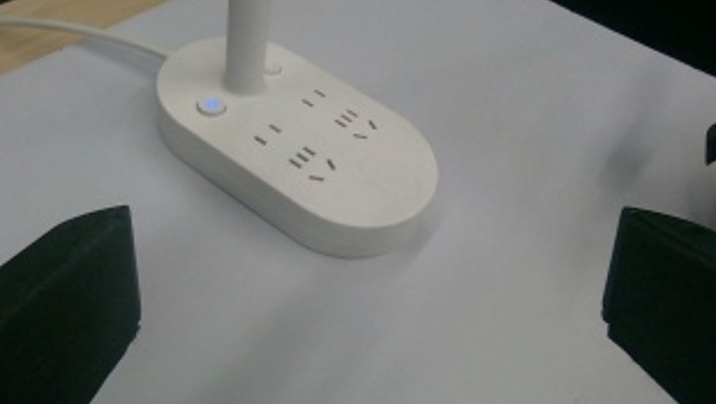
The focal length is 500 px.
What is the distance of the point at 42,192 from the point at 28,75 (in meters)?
0.099

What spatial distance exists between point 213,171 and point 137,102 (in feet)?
0.270

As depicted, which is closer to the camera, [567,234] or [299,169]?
[299,169]

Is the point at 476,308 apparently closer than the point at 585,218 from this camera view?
Yes

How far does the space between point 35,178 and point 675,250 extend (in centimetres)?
28.4

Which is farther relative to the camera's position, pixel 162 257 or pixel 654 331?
pixel 162 257

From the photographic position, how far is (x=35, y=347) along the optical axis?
0.060m

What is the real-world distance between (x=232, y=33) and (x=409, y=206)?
0.131 meters

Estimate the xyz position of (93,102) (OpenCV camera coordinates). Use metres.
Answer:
(-0.164, -0.062, 0.299)

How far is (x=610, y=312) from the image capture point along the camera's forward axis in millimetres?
90

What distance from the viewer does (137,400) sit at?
8.08 inches

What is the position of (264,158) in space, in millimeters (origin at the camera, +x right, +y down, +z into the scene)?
(-50, -23, 263)

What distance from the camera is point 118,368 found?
0.692 feet

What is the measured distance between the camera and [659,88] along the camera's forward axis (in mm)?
460

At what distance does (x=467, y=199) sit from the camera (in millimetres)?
322

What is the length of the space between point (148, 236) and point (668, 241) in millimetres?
232

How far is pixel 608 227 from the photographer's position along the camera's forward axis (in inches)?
13.25

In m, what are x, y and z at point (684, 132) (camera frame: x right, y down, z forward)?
(0.267, -0.057, 0.426)

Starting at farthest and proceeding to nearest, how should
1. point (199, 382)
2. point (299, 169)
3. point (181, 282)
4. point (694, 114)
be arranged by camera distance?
point (694, 114) > point (299, 169) > point (181, 282) > point (199, 382)

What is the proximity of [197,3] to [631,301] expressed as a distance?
0.388 m

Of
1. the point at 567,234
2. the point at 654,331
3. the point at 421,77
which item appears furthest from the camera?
the point at 421,77

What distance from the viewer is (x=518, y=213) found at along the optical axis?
325 millimetres

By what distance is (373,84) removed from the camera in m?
0.372
